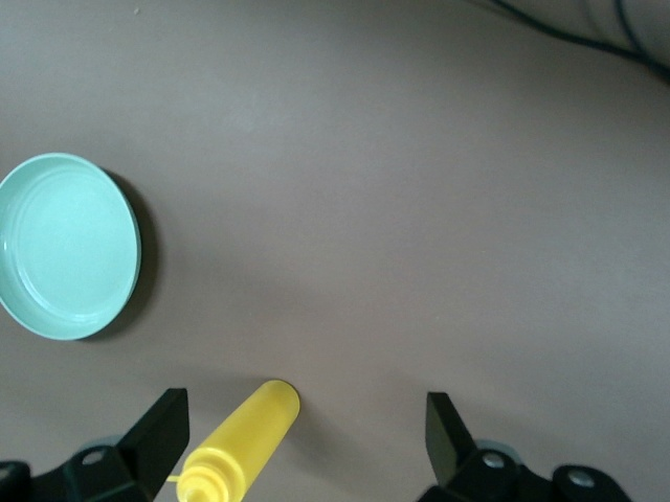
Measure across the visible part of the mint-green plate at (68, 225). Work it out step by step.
Physical size: about 19.7 cm
Edges: (70, 155), (70, 339)
Size in pixels = 339 - 155 = 184 px
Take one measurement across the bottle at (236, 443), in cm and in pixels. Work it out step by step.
Physical size: about 4.5 cm
Edges: (216, 430), (265, 463)
Size in pixels = sqrt((265 - 216)^2 + (463 - 430)^2) = 59 px
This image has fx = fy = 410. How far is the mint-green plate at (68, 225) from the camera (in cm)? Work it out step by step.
Depth = focal length * physical size / size in pixels = 410 * 19.7 / 184 = 43.9 cm
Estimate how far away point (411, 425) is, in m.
0.379
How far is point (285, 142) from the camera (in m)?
0.396
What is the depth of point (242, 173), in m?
0.408
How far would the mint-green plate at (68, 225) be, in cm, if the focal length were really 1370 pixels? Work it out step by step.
Depth = focal length * physical size / size in pixels = 1370 * 19.7 / 184 = 146.7 cm
